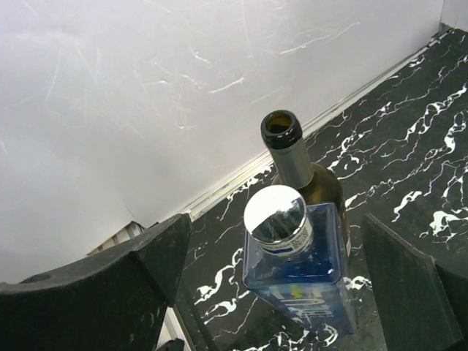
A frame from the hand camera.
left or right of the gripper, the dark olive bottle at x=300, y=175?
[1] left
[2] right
[2] right
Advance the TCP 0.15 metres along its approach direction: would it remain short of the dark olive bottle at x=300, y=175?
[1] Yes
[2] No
[2] No
